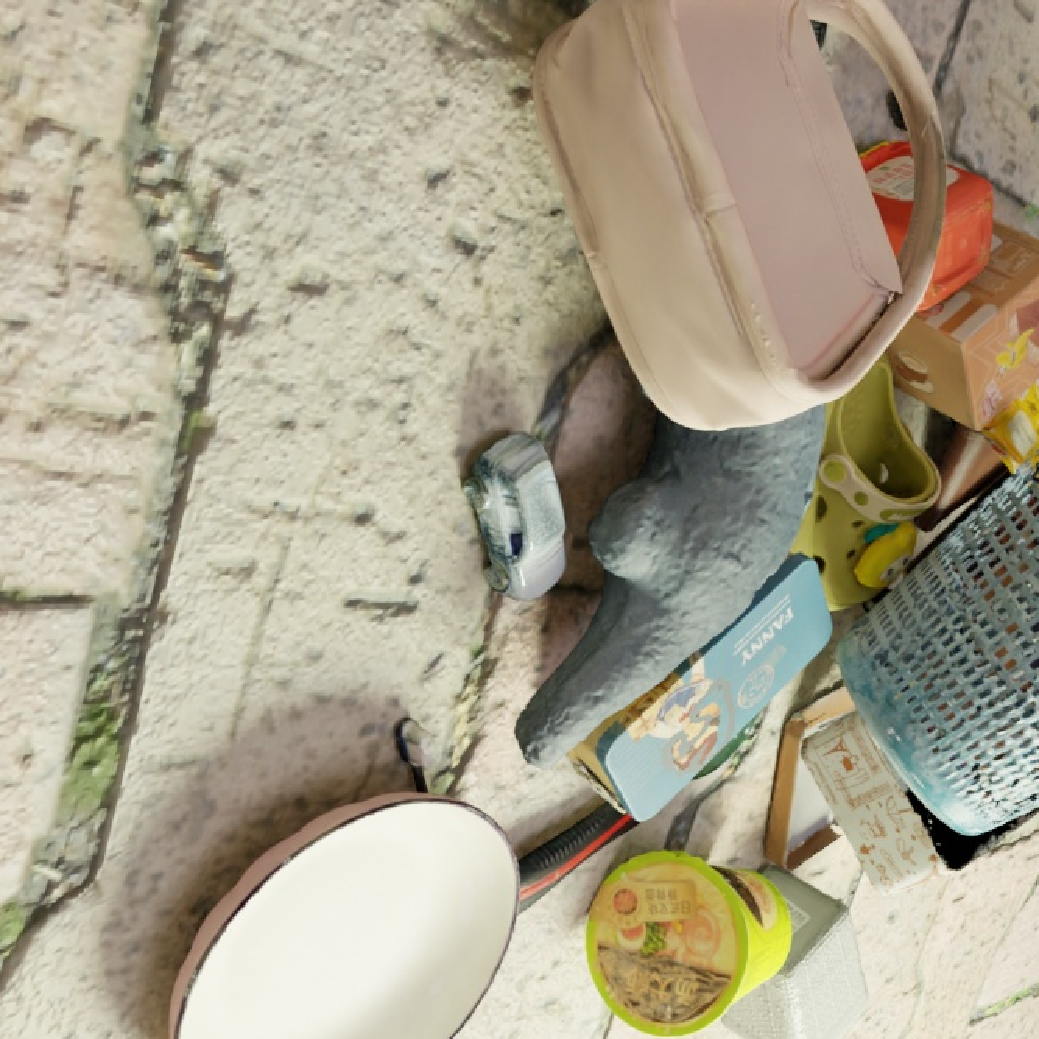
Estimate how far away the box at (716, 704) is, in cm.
82.0
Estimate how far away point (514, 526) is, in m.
0.679
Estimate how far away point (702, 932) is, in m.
0.877
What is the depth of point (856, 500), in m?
0.851
